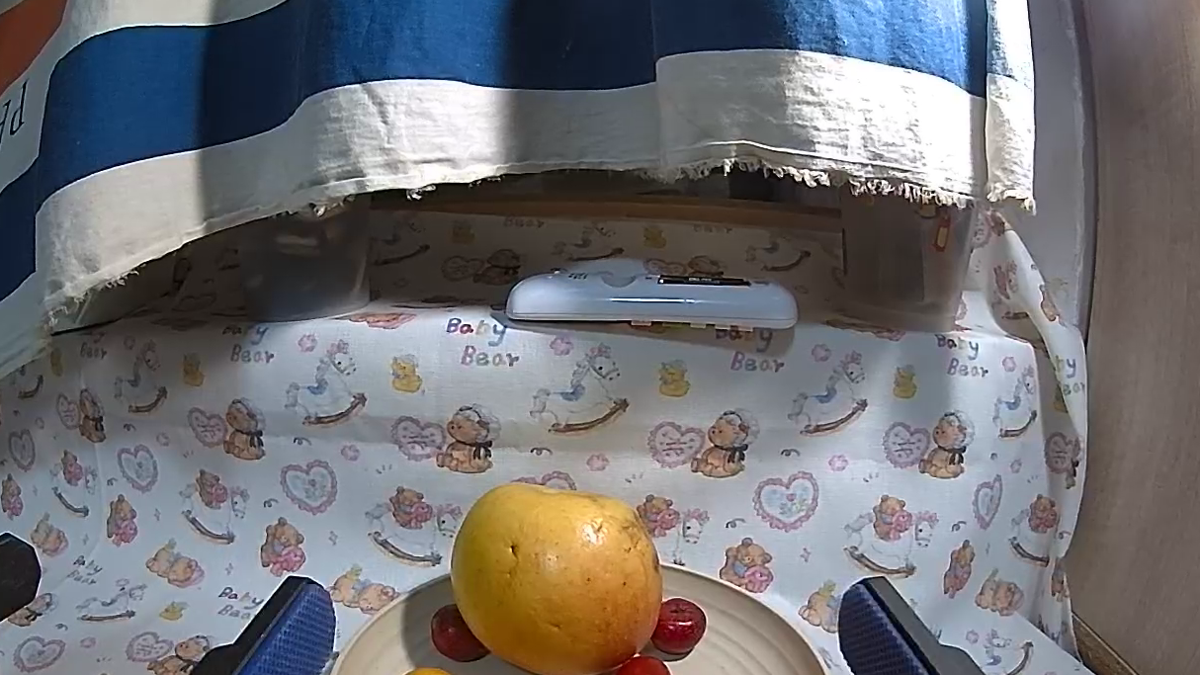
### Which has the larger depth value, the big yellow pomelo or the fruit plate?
The fruit plate

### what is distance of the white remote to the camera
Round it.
28 centimeters

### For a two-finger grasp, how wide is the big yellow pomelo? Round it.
9 centimeters

